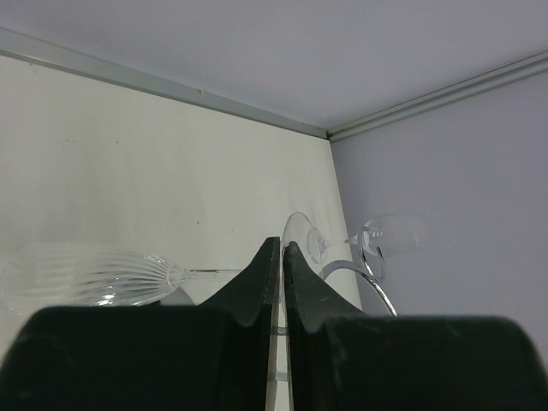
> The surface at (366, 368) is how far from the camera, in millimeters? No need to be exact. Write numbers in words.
Thirty millimetres.
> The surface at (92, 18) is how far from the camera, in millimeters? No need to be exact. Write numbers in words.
Three hundred eighteen millimetres.
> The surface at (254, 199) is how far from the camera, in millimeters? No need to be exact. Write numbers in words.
Five hundred thirty-one millimetres.
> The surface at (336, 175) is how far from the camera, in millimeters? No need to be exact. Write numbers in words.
Seven hundred ninety-six millimetres.
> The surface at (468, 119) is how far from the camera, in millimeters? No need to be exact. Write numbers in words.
Six hundred ninety-nine millimetres.
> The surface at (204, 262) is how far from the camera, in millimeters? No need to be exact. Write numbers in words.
Four hundred twenty-five millimetres.
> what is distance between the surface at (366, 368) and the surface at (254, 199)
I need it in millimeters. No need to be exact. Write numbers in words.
Five hundred four millimetres.
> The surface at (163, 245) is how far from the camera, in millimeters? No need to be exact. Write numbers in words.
Three hundred eighty-two millimetres.
